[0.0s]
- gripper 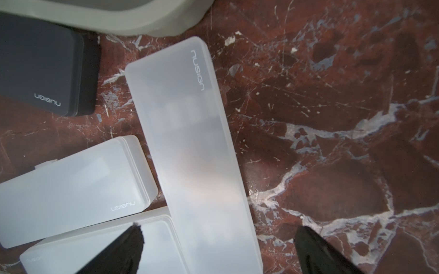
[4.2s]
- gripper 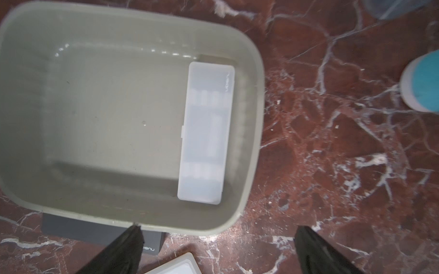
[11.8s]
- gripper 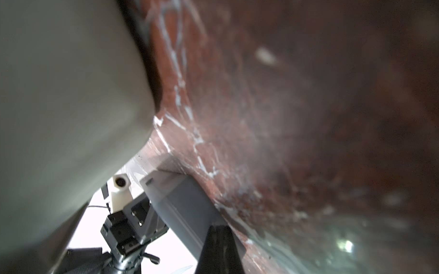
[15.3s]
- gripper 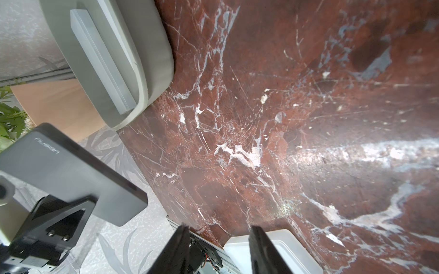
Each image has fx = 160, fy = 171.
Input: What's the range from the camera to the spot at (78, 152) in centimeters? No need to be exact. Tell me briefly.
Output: It's about 22 cm away.
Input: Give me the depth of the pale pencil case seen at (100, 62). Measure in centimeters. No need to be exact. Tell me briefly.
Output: Close to 33 cm.
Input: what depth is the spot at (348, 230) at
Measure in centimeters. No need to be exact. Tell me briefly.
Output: Roughly 16 cm.
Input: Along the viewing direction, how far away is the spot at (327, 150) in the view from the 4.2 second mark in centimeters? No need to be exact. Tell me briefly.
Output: Around 27 cm.
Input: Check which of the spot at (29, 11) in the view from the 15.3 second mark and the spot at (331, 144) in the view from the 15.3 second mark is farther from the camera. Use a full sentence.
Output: It's the spot at (29, 11) in the view from the 15.3 second mark.
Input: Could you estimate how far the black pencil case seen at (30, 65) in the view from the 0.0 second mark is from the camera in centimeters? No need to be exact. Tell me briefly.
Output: Somewhere near 14 cm.
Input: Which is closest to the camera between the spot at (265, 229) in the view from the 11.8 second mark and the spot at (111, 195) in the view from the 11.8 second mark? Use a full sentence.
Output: That's the spot at (265, 229) in the view from the 11.8 second mark.
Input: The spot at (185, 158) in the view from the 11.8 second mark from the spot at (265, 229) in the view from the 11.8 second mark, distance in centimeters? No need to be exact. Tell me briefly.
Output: About 5 cm apart.
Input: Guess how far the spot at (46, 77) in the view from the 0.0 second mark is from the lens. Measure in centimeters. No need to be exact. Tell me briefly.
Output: 14 cm from the camera.
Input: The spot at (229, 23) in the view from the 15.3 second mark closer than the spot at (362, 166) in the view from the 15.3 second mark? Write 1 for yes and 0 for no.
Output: 0
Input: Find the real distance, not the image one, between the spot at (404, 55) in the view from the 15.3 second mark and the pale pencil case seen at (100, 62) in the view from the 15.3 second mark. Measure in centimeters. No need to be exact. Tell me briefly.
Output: Around 44 cm.
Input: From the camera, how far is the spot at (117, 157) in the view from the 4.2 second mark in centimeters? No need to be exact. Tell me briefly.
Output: 28 cm from the camera.
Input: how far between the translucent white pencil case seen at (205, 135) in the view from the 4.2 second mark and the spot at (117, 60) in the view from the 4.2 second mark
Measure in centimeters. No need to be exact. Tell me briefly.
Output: Somewhere around 19 cm.
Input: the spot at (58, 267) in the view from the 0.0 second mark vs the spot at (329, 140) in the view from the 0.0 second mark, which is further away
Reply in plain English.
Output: The spot at (58, 267) in the view from the 0.0 second mark, by depth.
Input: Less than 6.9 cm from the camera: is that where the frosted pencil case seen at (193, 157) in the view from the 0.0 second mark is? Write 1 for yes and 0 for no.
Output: 0
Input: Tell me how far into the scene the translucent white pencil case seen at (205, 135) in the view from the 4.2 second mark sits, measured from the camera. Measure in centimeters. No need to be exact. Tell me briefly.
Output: Depth: 24 cm.
